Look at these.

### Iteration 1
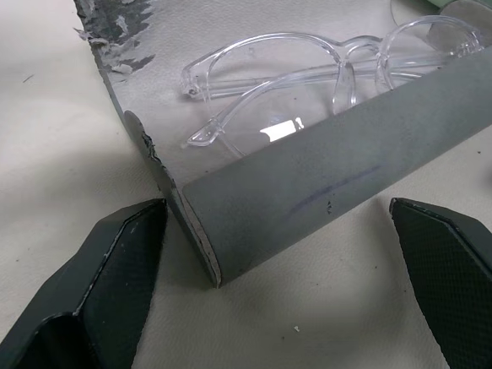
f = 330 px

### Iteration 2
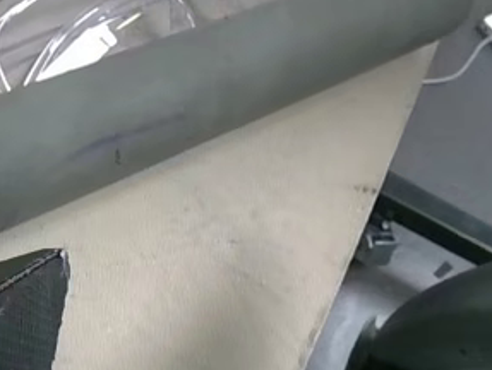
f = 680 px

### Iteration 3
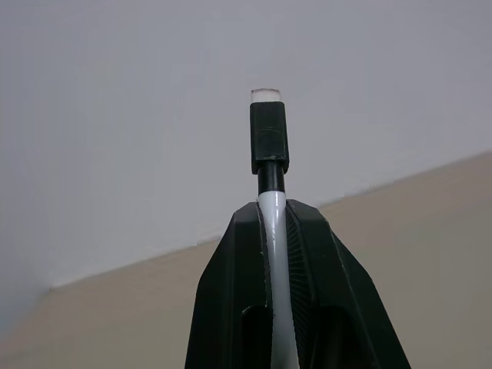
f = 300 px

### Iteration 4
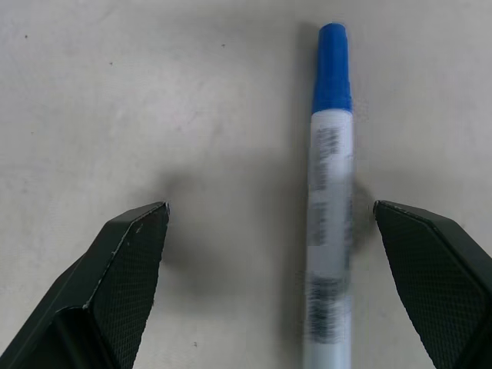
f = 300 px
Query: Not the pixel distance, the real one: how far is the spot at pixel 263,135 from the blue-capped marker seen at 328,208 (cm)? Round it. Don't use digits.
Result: Three centimetres.
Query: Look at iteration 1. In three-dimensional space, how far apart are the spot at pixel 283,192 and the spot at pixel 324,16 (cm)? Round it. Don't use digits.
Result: Eleven centimetres.
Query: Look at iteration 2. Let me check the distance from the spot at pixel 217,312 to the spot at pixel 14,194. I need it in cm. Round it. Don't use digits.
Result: Five centimetres.
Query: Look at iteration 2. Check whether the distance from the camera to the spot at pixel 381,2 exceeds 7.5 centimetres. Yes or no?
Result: Yes.
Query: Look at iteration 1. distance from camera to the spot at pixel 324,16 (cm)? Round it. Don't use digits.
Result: Fifteen centimetres.
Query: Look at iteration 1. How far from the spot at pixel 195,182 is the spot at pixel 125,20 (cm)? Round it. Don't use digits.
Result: Seven centimetres.
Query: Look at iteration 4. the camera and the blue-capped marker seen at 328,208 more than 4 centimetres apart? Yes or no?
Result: Yes.
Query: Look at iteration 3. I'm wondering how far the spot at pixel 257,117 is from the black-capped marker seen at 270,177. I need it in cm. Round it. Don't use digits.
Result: Three centimetres.
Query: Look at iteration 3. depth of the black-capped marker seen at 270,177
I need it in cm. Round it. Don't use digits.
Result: Ten centimetres.
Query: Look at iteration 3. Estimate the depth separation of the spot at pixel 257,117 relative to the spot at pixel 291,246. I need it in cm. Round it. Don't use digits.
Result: Three centimetres.
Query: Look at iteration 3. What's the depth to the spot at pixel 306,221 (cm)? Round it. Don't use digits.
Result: Eight centimetres.
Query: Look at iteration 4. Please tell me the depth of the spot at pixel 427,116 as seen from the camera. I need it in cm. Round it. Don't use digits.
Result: Eleven centimetres.
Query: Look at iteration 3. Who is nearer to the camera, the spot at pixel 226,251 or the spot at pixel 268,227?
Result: The spot at pixel 226,251.
